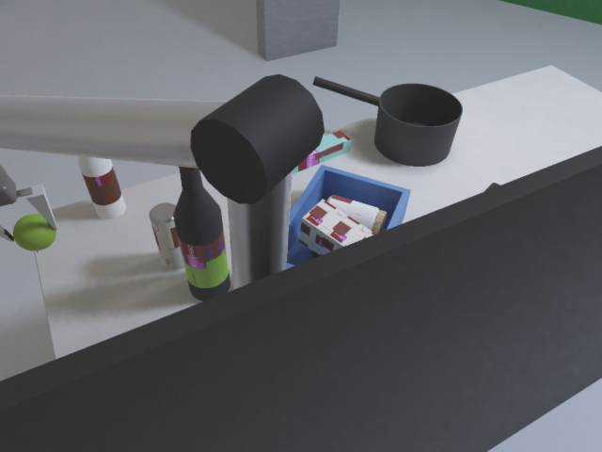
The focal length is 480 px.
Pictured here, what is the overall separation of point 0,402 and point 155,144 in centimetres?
21.4

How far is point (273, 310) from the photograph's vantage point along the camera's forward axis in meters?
0.348

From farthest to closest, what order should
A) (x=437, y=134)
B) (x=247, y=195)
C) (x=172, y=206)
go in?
1. (x=437, y=134)
2. (x=172, y=206)
3. (x=247, y=195)

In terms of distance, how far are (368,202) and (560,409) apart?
96.4 centimetres

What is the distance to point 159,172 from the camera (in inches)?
86.40

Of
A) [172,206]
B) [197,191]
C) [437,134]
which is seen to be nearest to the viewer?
[197,191]

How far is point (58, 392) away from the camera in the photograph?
29.2 centimetres

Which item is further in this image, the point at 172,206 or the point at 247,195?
the point at 172,206

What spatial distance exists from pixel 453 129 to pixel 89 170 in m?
0.801

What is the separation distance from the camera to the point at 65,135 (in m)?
0.443

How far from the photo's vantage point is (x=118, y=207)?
1015mm

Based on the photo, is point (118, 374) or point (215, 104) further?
point (215, 104)

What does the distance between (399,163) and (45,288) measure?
0.816 m

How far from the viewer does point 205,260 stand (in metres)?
0.797

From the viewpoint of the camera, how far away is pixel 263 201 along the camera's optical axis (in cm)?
39.6

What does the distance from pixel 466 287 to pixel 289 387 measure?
0.207 meters

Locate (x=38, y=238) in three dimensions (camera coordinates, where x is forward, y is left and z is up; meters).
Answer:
(0.855, 0.468, -0.023)

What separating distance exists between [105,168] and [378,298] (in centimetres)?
71.1

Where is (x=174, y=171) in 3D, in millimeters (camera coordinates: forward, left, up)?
(2202, 579, 248)

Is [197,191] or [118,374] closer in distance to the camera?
[118,374]

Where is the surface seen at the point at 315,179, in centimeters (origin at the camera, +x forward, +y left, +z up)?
(101.2, -3.1, 9.8)

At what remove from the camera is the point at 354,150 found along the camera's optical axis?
1215 millimetres

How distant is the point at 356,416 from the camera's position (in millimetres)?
598
